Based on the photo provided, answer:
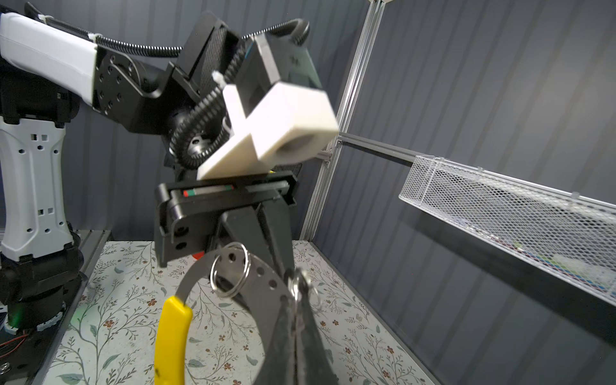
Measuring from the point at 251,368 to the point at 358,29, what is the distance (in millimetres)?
1050

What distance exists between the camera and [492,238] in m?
0.392

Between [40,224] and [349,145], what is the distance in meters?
0.855

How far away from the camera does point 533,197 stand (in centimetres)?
38.7

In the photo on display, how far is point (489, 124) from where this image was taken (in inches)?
19.80

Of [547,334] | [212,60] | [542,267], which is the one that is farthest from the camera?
[547,334]

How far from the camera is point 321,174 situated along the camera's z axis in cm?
96.1

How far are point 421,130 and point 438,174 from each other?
0.199 m

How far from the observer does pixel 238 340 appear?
465mm

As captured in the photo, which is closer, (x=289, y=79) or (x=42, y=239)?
(x=289, y=79)

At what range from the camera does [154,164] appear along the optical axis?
0.666 m

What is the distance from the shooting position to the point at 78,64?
0.222 metres

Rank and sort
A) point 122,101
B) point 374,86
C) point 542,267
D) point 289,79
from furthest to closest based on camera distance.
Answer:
point 374,86 → point 542,267 → point 122,101 → point 289,79

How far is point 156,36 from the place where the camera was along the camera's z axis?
1.891 ft

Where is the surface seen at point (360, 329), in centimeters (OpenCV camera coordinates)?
(17.6, 36.3, 59.2)

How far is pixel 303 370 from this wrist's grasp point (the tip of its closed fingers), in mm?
36

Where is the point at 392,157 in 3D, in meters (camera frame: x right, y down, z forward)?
(0.317, -0.095, 0.713)

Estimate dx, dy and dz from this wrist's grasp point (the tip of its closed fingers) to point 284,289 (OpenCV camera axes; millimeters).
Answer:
(-6, 0, 20)

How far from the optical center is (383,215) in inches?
28.34

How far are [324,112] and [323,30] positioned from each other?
84.9cm

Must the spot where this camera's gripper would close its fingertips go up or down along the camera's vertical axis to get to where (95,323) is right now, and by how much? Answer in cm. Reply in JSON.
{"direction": "down", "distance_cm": 19.3}

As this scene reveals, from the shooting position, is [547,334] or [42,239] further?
[547,334]

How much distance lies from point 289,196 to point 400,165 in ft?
2.008

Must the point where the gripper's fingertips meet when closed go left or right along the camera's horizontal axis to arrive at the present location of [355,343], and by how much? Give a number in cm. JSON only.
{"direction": "right", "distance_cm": 15.0}

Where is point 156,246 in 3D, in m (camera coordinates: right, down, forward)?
(-0.089, 0.035, 0.138)

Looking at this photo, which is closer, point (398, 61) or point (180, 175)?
point (180, 175)

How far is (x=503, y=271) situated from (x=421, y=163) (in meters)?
0.269
